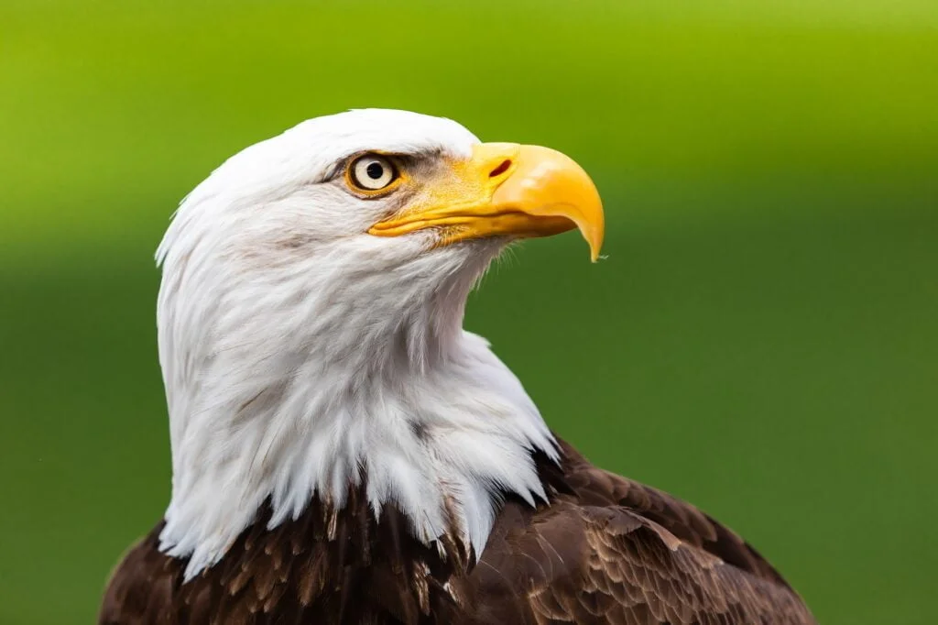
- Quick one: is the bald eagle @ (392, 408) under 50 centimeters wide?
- yes
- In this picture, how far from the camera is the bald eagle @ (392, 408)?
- 514 millimeters
